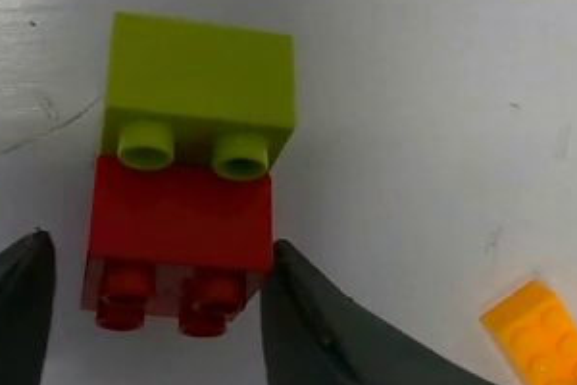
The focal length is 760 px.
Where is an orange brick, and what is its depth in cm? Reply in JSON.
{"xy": [529, 326], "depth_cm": 16.8}
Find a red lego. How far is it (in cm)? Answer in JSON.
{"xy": [179, 235], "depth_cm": 12.4}
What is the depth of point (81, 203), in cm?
15.9
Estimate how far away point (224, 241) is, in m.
0.125
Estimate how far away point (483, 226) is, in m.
0.169
